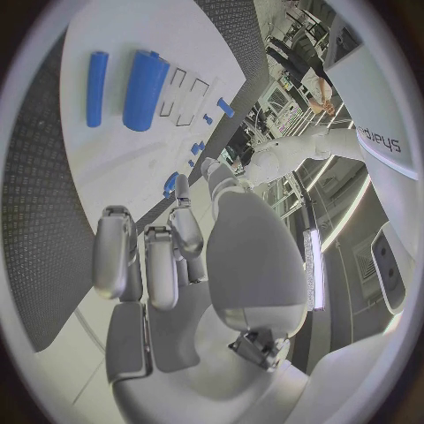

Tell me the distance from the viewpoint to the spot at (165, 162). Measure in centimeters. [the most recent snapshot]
Approximately 25.5 centimeters
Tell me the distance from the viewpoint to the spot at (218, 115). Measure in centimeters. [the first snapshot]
Approximately 30.0 centimeters
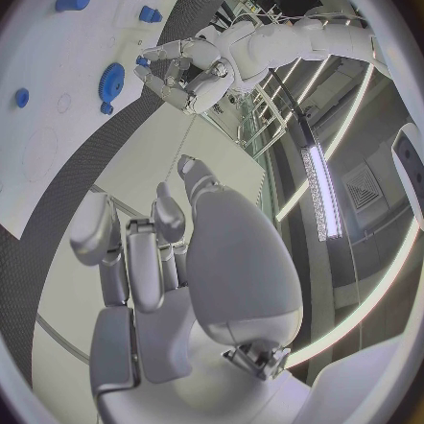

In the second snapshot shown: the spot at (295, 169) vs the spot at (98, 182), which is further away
The spot at (295, 169)
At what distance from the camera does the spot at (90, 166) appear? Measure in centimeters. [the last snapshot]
Approximately 20.4 centimeters
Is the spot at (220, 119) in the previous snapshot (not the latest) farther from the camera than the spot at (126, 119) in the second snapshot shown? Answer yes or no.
Yes
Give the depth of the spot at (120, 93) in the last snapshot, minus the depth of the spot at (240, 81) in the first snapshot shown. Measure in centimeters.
-5.5 centimeters
